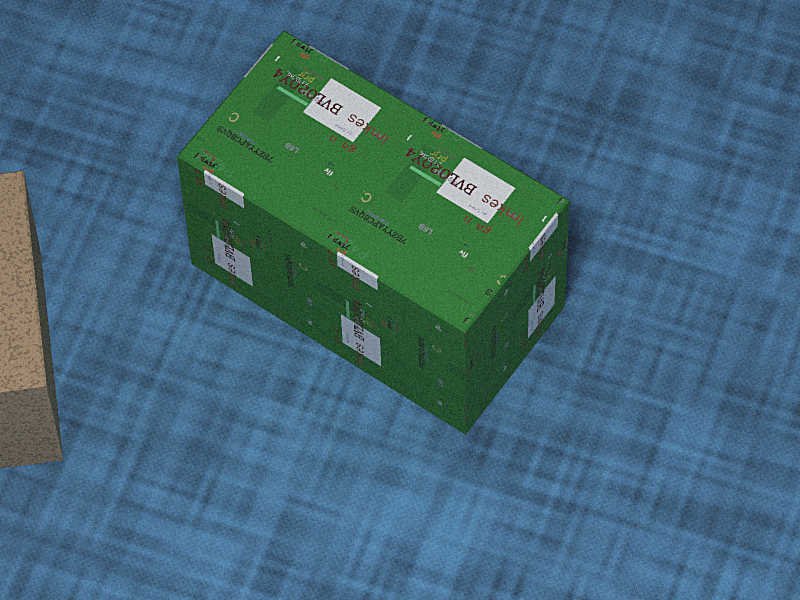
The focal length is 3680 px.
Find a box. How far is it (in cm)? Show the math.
Location: (375, 230)
Opposite edges: (205, 122), (543, 333)
Size in pixels = √((543 − 205)² + (333 − 122)²) = 398 px
True size ≈ 14.3 cm
Depth = focal length × true size / size in pixels = 3680 × 14.3 / 398 = 132.2 cm
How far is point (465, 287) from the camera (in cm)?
122.3
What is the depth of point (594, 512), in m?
1.27
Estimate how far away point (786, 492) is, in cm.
127.1
